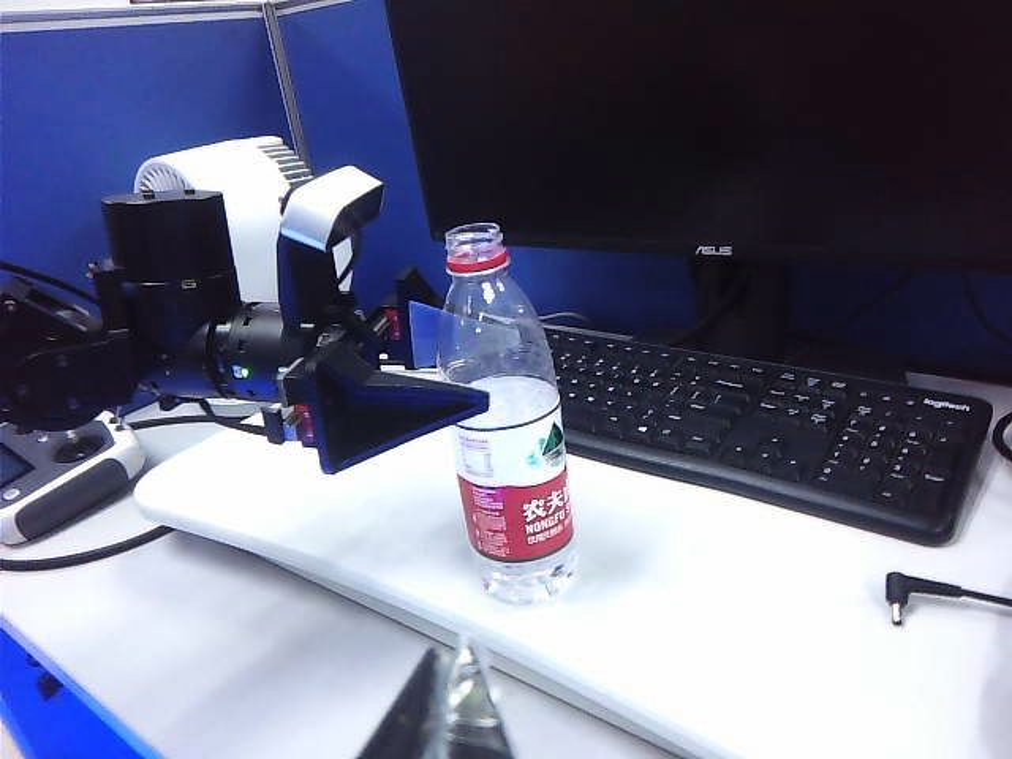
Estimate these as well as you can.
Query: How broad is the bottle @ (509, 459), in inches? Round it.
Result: 2 inches
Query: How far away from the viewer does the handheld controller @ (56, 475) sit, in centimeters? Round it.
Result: 67 centimeters
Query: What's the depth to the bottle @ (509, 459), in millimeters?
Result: 378 millimeters
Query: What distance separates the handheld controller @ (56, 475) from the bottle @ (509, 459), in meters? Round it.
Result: 0.52 meters
